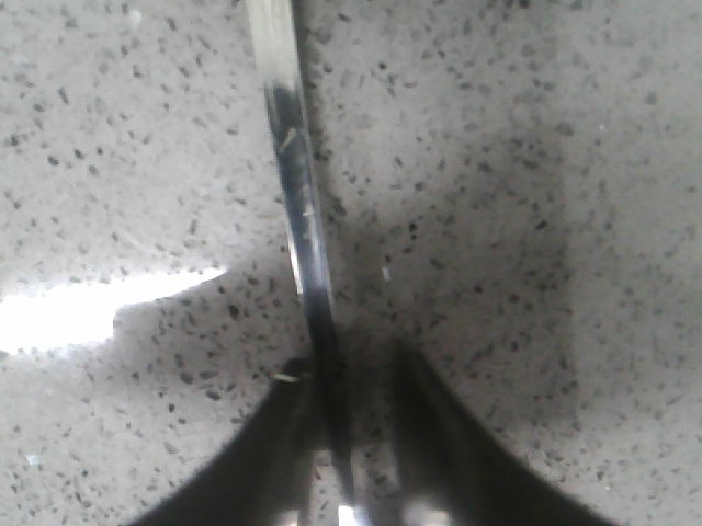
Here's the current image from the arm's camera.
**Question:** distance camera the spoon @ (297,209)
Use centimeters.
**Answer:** About 11.6 centimeters from the camera.

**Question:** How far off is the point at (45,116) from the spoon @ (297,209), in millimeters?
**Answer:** Somewhere around 54 millimeters.

